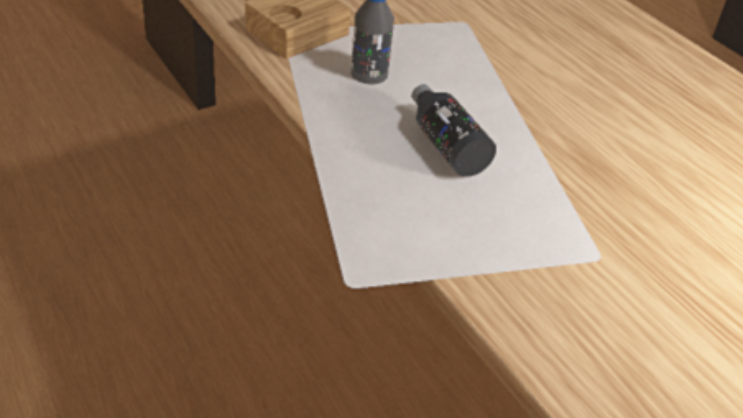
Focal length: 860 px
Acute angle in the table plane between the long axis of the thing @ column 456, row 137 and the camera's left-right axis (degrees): 65
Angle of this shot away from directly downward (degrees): 48
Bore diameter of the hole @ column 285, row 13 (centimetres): 5
